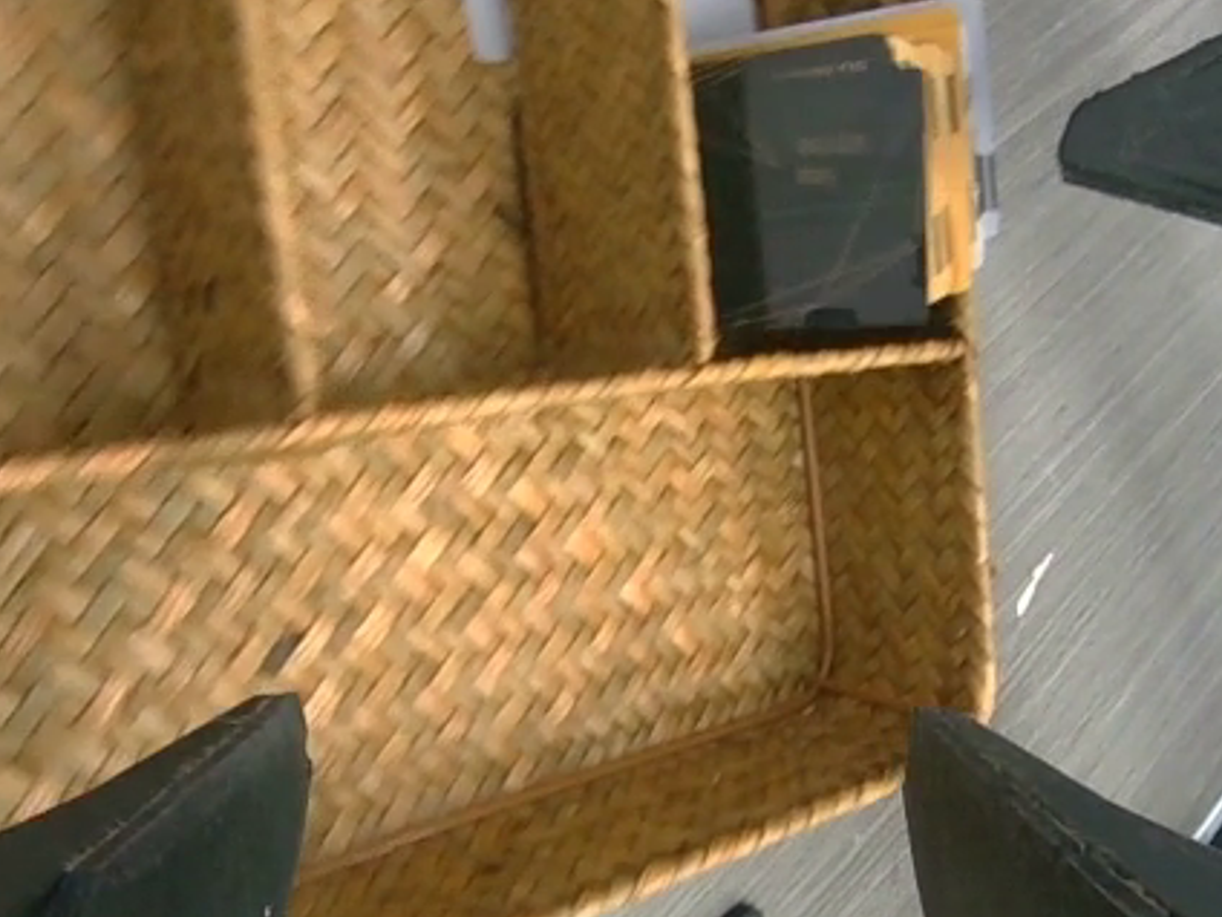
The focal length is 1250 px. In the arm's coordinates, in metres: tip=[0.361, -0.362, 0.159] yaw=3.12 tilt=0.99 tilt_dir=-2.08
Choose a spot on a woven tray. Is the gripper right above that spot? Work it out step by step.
Woven tray: pixel (194, 393)
Spot straight below the gripper: (221, 636)
Gap right in the image ≈ -0.008 m
Gap up in the image ≈ 0.049 m
Image right, in the arm's axes = (cos(yaw), sin(yaw)) = (cos(3.12), sin(3.12)) = (-1.000, 0.022)
Image up, in the arm's axes = (-sin(yaw), cos(yaw)) = (-0.022, -1.000)
Move = gap right × image right + gap up × image up = -0.008 × (-1.000, 0.022) + 0.049 × (-0.022, -1.000) = (0.007, -0.049) m
New position = tip + move = (0.361, -0.362) + (0.007, -0.049) = (0.368, -0.411) m
Distance to move = √(0.007² + (-0.049)²) = 0.049 m
Lined up (within 0.02 m)? 0.049 ≥ 0.02, so no
